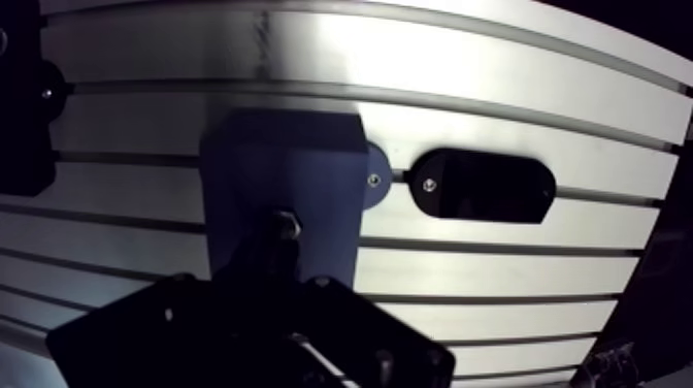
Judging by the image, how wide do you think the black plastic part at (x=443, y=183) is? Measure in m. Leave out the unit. 0.042
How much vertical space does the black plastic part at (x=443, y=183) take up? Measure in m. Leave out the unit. 0.030
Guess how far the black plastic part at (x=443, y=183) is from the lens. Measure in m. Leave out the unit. 0.237
